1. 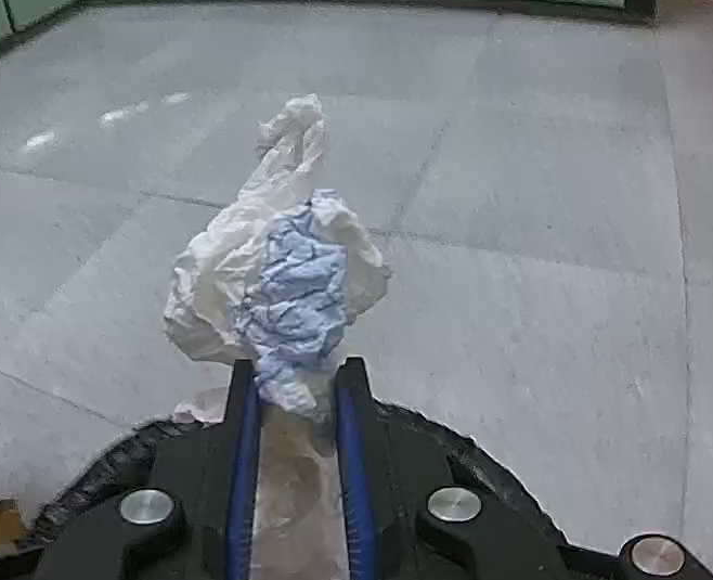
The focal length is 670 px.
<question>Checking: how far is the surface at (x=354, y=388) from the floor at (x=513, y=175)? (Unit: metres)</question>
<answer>1.19 m</answer>
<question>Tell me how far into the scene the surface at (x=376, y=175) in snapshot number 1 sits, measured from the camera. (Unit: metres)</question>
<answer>1.27 m</answer>
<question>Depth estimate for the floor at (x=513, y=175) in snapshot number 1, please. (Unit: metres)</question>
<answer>1.24 m</answer>
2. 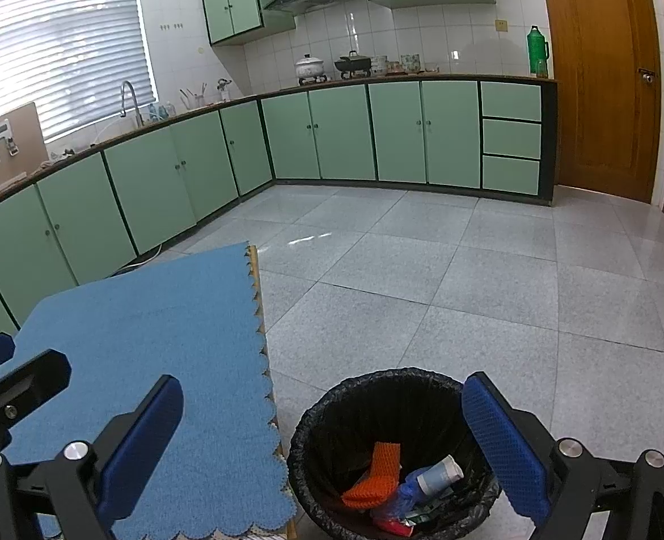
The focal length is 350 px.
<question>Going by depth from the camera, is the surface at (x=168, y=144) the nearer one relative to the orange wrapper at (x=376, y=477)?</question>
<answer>no</answer>
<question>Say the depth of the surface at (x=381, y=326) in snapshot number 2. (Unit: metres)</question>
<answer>1.21 m</answer>
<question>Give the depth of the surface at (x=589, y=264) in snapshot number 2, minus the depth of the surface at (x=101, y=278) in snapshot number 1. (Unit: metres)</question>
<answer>0.22 m</answer>
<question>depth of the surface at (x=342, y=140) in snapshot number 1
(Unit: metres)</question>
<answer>1.39 m</answer>
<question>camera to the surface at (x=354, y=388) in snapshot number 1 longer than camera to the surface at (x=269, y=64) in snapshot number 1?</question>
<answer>no</answer>
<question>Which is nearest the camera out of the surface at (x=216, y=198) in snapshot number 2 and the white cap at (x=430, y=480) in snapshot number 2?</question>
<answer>the white cap at (x=430, y=480) in snapshot number 2</answer>
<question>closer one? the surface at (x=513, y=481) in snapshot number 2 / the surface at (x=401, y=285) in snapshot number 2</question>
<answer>the surface at (x=513, y=481) in snapshot number 2</answer>
